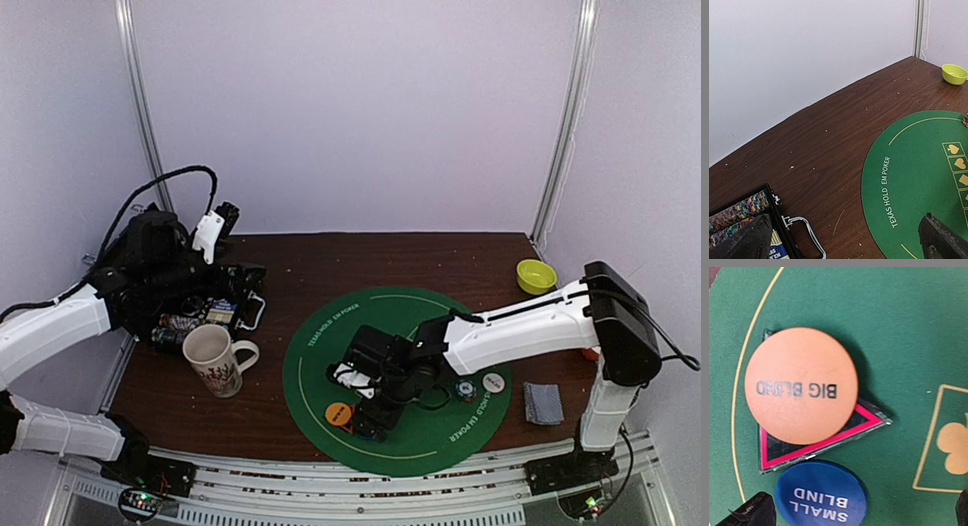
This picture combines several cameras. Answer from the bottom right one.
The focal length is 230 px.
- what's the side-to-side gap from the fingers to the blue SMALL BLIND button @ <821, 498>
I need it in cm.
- left by 2.2 cm
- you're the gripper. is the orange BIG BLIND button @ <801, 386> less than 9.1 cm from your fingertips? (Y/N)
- Y
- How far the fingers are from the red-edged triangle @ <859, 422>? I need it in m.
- about 0.039 m
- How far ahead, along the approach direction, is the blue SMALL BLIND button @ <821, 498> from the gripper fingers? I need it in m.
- about 0.009 m
